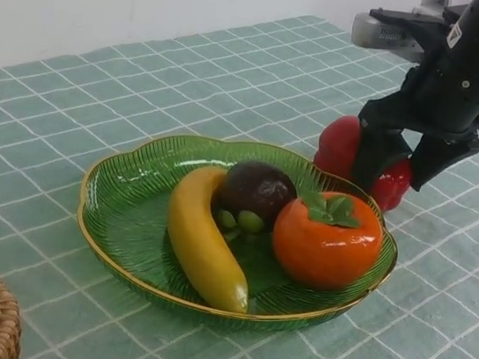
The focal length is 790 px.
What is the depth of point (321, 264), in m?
0.566
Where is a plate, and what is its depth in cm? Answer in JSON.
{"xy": [129, 181], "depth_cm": 65.4}
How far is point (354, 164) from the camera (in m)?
0.674
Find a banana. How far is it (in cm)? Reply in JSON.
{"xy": [204, 256], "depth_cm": 56.4}
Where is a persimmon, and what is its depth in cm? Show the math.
Position in the image: (329, 225)
Opposite edges: (273, 241), (381, 241)
Apparent span = 381 - 273 = 108 px
Real span ~ 7.9 cm
Depth = focal length * real span / apparent span = 790 * 7.9 / 108 = 57.8 cm
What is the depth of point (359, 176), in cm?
67.1
